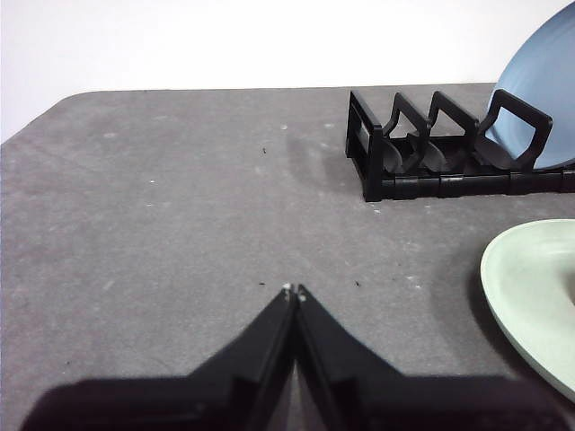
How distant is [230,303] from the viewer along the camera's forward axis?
0.292 m

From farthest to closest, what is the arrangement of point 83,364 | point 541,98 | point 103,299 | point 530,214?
point 541,98 → point 530,214 → point 103,299 → point 83,364

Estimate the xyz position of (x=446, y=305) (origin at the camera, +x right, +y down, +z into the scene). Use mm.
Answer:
(108, 64, 291)

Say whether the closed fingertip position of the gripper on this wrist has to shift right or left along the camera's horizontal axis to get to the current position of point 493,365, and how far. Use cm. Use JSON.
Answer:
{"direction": "right", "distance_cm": 12.1}

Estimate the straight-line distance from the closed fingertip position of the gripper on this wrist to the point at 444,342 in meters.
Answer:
0.172

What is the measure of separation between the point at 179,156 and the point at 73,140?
0.158 m

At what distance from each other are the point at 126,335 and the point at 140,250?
9.0cm

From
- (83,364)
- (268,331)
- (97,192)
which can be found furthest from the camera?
(97,192)

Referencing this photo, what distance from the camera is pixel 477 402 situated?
0.052 meters

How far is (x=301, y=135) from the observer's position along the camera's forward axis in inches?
22.02

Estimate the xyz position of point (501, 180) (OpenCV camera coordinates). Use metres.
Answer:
(0.210, -0.036, 0.415)

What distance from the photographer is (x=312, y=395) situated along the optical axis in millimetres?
93

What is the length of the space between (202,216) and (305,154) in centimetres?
17.6

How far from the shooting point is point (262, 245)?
348 millimetres

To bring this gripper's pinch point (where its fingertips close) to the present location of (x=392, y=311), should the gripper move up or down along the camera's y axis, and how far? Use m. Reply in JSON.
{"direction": "down", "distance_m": 0.040}

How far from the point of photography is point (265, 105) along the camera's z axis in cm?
66.7

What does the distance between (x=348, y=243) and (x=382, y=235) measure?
0.034 m

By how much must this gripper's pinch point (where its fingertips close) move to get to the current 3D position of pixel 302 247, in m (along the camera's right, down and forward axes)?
(0.007, 0.000, 0.215)

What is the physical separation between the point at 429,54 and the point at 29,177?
662 millimetres

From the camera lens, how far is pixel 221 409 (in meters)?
0.051

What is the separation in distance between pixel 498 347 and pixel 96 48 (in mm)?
739

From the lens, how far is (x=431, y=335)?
26.9 cm

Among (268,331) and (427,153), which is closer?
(268,331)

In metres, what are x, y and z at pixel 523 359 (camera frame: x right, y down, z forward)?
(0.141, 0.088, 0.253)

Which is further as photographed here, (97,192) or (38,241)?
(97,192)

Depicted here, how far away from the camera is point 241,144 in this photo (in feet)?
1.752

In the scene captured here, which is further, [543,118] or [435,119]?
[435,119]
